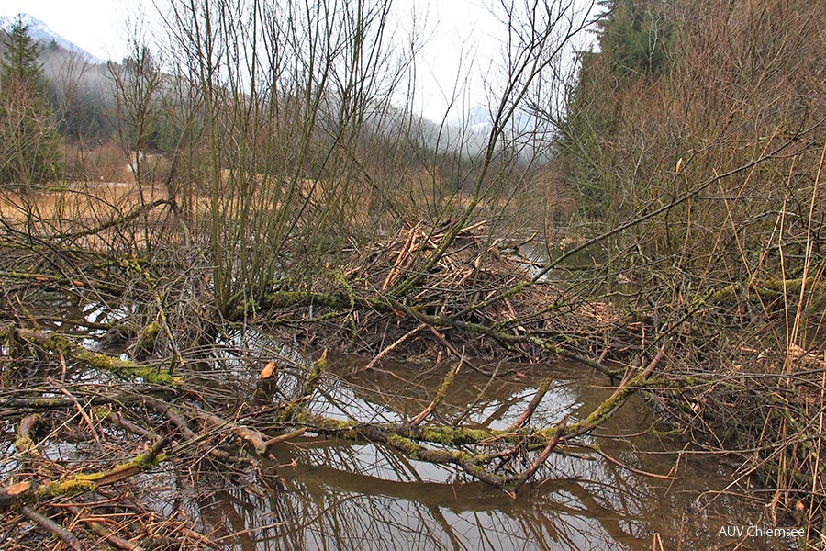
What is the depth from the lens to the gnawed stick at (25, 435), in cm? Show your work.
Opposite edges: (30, 414), (23, 452)
Physical size across the line of sight: about 20.4 cm
Apparent size = sqrt((30 - 23)^2 + (452 - 414)^2) = 39 px
Focal length: about 580 px
Distance = focal length * physical size / apparent size = 580 * 20.4 / 39 = 303.4 cm
